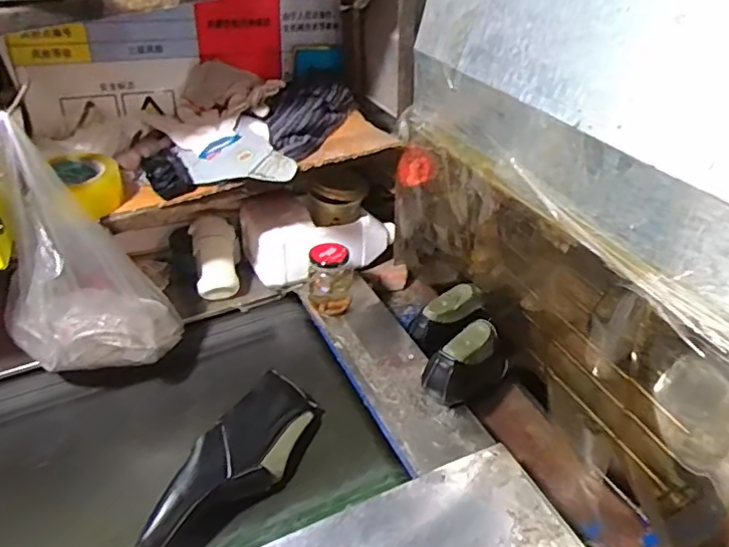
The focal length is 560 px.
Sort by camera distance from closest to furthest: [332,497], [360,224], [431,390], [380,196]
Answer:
[332,497] < [431,390] < [360,224] < [380,196]

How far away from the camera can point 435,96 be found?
2.874 feet

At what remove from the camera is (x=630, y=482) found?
0.77m

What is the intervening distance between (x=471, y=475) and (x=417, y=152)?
0.53m

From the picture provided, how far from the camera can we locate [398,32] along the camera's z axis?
87.8cm

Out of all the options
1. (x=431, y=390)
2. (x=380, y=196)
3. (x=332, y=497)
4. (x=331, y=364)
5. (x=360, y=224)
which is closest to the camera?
(x=332, y=497)

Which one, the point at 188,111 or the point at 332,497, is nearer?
the point at 332,497

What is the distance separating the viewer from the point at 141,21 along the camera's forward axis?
0.92 metres

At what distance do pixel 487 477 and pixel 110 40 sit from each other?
34.79 inches

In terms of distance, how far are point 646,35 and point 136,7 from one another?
58.3cm

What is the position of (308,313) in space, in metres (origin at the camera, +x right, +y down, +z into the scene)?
(-0.105, 0.076, 1.061)

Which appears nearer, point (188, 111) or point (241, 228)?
point (188, 111)

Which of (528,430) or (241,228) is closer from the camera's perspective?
(528,430)

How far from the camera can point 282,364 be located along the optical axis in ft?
3.24

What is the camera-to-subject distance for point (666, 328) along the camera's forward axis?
0.63 m

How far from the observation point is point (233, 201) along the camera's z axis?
1113 mm

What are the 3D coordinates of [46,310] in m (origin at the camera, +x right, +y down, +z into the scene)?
(-0.443, 0.052, 0.784)

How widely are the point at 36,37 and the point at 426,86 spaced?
1.983 ft

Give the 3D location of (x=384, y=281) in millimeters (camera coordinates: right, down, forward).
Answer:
(41, 17, 1155)

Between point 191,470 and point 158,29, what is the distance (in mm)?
709

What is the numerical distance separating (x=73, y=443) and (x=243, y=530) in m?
0.31

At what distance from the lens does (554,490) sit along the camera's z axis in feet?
2.73

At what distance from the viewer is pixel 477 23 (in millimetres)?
775
